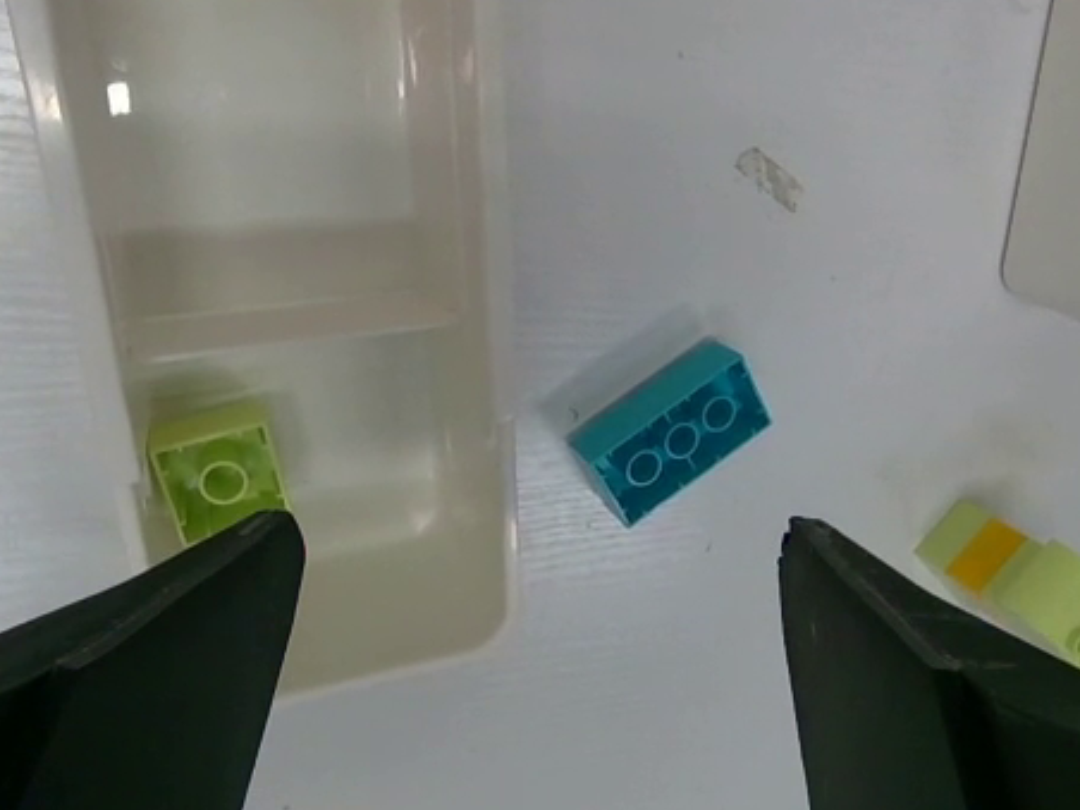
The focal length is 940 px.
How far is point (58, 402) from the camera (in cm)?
26.0
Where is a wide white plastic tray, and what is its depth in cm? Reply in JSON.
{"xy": [256, 29], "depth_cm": 24.4}
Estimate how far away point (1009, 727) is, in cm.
6.8
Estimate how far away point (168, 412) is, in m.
0.267
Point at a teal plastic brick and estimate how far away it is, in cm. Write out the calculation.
Position in the image: (682, 421)
Endpoints: (596, 482), (748, 375)
Size in pixels = √((748 - 596)² + (482 - 375)²) = 186 px
True size ≈ 6.4 cm
Distance = focal length × true size / size in pixels = 940 × 6.4 / 186 = 32.3 cm
